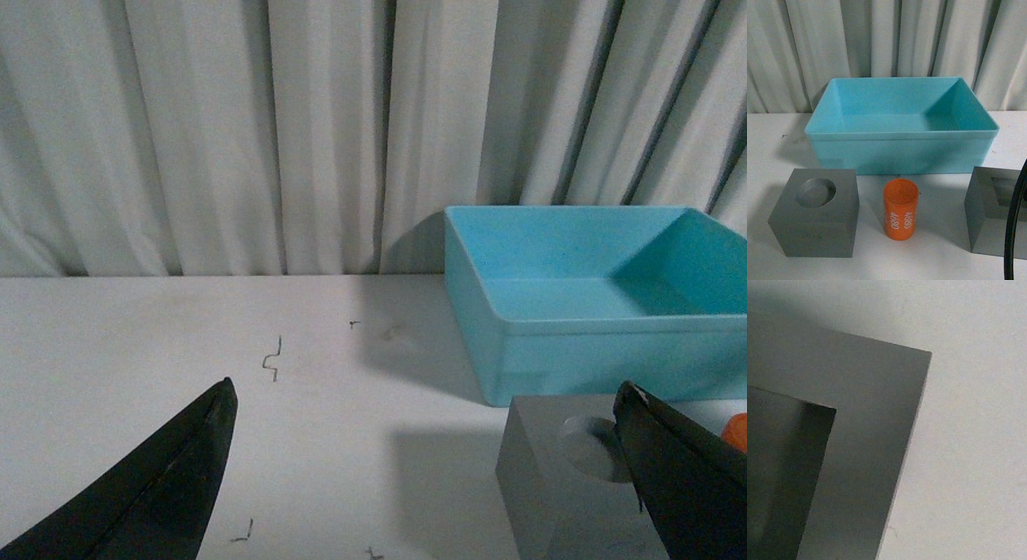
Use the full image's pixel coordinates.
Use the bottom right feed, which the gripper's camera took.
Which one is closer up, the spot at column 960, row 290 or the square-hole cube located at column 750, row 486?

the square-hole cube located at column 750, row 486

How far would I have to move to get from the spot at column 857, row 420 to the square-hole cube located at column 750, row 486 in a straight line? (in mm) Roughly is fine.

43 mm

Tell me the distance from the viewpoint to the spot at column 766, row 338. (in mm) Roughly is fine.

115 mm

